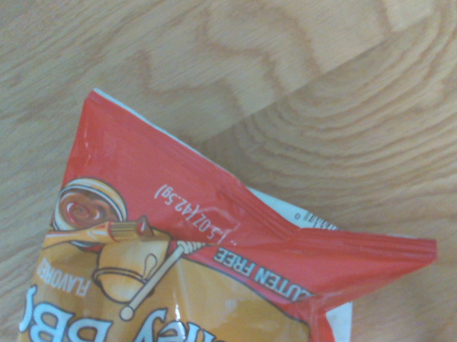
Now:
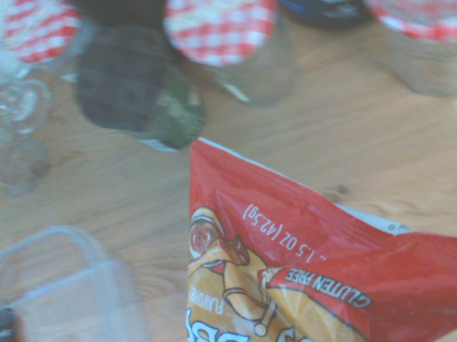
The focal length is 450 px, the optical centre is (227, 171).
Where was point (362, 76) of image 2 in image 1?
out of view
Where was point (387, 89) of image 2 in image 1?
out of view
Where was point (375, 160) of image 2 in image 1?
out of view
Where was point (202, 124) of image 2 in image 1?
out of view
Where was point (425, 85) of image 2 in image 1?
out of view
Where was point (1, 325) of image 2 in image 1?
out of view
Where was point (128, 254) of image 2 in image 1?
out of view
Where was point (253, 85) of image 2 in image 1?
out of view
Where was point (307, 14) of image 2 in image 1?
out of view
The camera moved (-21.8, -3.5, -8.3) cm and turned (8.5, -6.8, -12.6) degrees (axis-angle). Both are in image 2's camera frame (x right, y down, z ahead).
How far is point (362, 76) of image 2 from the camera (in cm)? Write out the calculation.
Same point in image 1: out of view, so can't triangulate
Estimated depth ≈ 36.0 cm
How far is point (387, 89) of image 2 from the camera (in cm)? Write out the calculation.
Same point in image 1: out of view, so can't triangulate
Estimated depth ≈ 34.9 cm
